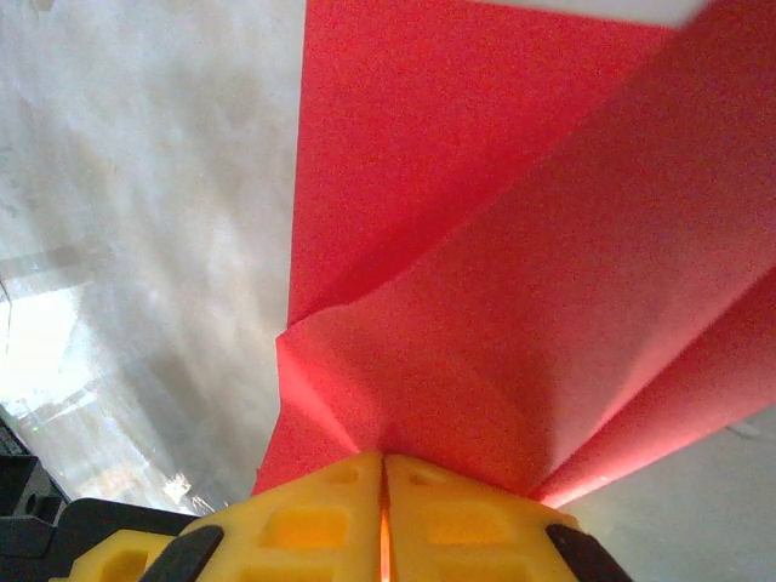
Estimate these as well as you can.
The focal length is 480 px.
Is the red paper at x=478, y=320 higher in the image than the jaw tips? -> Yes.
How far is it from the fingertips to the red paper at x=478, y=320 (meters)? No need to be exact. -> 0.04m from the fingertips.
